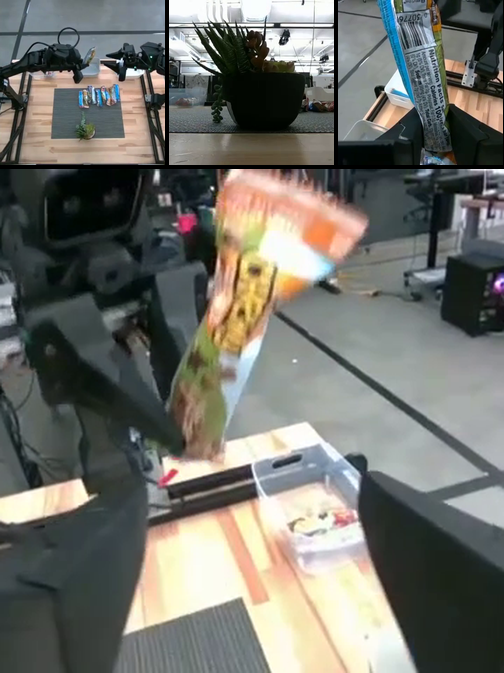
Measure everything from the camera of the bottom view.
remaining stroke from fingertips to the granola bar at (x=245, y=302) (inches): 1.7
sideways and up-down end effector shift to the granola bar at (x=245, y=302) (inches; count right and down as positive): (-0.1, -1.6)
